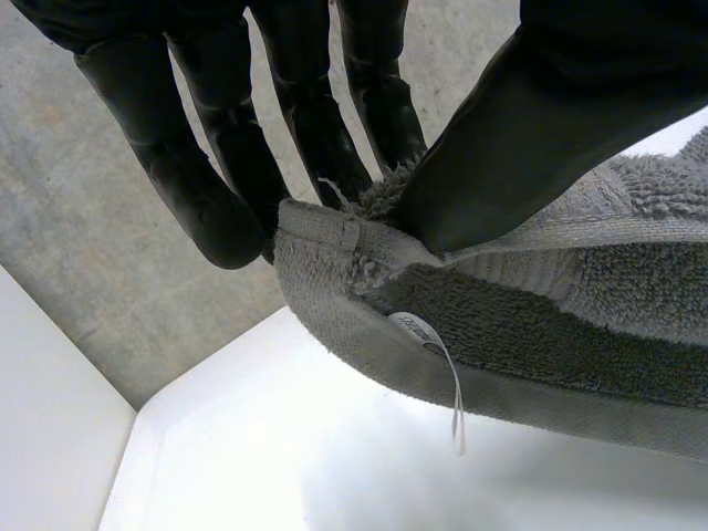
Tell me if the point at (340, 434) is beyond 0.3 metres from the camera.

Yes

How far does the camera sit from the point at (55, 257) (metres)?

0.621 metres

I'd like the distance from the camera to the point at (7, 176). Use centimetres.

58.5 centimetres

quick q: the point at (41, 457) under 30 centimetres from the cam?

No

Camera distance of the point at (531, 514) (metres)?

0.222 metres

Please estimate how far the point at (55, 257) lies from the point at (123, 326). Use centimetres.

13.7 centimetres

